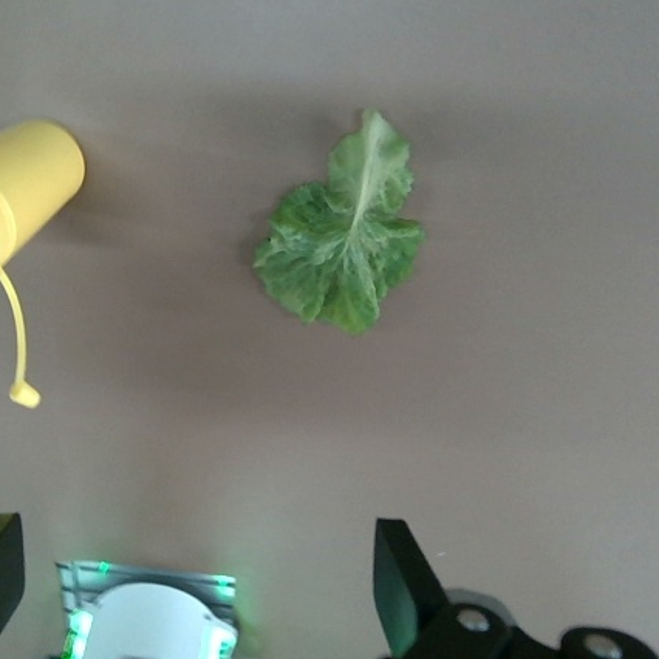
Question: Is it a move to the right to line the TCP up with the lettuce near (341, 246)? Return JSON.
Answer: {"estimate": true}

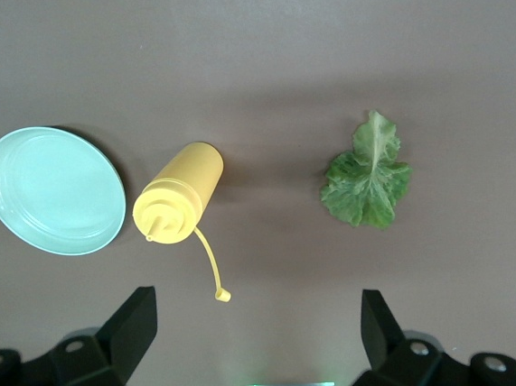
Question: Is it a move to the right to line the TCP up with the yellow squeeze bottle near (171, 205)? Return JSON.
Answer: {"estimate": false}

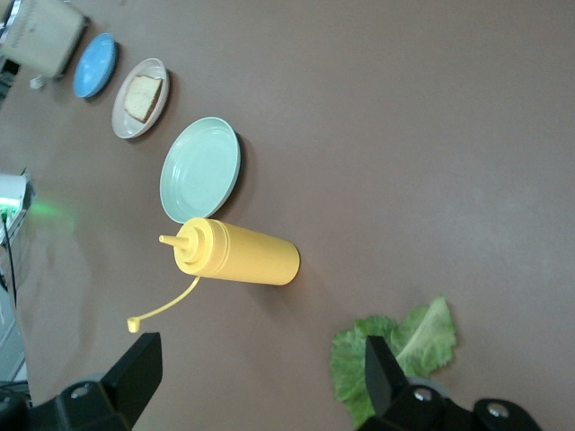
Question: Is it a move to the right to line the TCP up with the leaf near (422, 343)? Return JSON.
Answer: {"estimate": true}

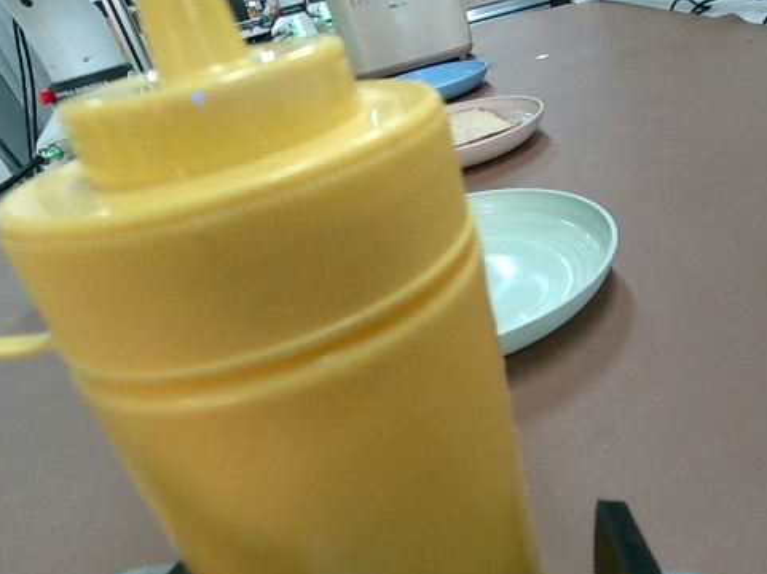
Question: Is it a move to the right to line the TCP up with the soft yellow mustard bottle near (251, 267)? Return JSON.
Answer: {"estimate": false}

